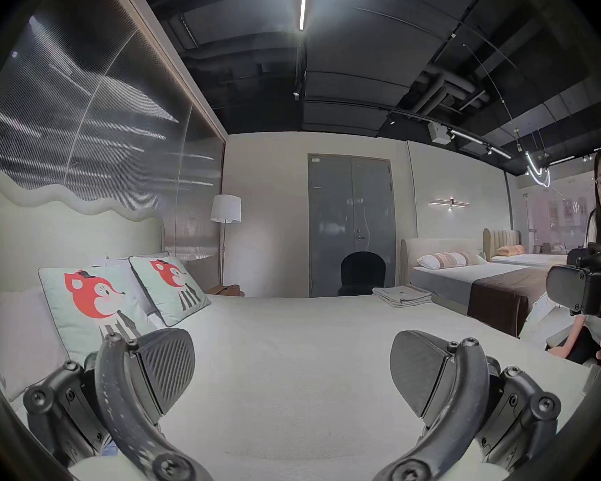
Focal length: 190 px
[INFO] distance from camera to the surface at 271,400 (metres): 0.37
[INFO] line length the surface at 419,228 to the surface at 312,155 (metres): 2.22
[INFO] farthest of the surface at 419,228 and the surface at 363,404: surface at 419,228
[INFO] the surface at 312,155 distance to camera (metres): 2.97
